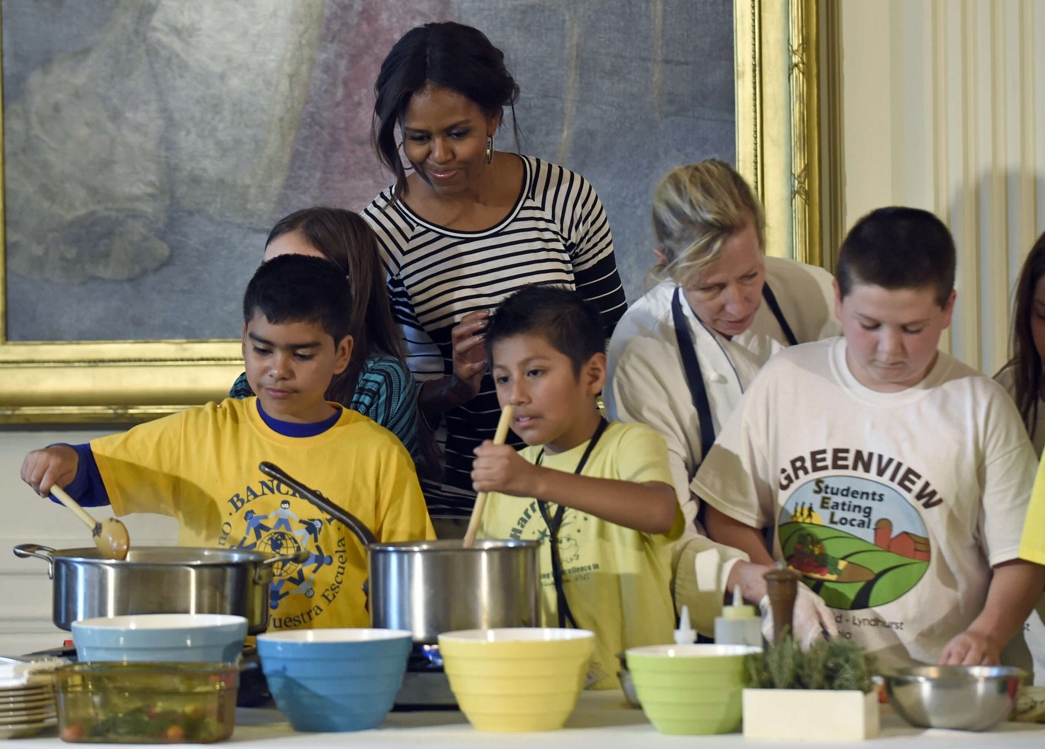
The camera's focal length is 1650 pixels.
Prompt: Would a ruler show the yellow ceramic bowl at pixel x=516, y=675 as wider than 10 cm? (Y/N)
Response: Y

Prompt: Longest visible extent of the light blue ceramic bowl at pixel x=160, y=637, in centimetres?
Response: 25 cm

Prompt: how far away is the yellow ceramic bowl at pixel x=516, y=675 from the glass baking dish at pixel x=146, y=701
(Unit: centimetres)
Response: 52 cm

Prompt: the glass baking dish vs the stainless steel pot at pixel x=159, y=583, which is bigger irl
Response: The stainless steel pot

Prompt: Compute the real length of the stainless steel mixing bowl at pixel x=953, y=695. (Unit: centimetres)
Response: 19 cm

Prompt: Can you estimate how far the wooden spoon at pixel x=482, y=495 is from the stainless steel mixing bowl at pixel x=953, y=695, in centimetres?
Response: 82 cm

